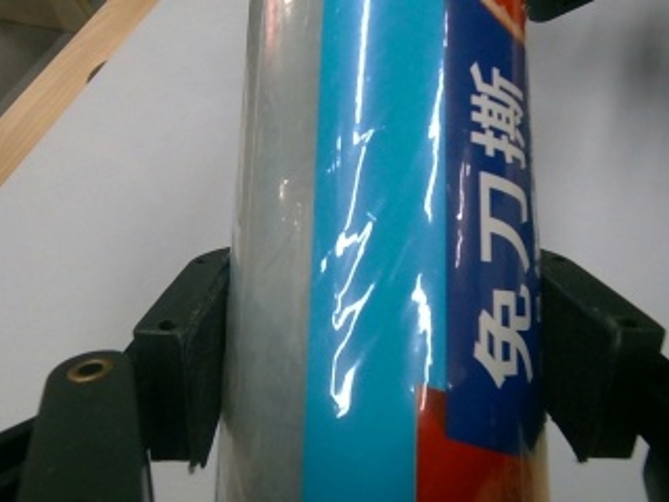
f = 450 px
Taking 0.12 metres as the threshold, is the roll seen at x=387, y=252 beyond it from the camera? No
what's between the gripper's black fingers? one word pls roll
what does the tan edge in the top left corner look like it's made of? light wood
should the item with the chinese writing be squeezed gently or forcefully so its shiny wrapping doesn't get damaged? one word gently
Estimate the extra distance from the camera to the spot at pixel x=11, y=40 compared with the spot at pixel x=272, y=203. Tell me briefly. Looks like 1.472 metres.
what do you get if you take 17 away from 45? 28
